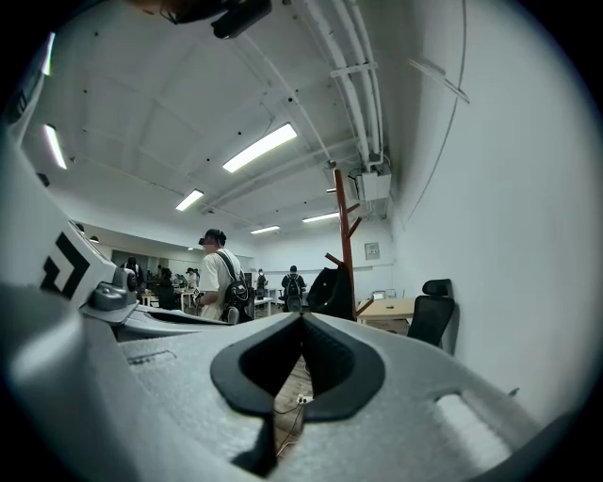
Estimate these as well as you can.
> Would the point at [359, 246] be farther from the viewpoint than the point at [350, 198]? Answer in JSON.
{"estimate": true}
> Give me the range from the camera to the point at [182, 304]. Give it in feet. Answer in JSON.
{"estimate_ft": 11}
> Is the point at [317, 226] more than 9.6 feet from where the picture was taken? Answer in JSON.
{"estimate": true}
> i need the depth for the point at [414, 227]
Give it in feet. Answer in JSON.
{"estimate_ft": 7}
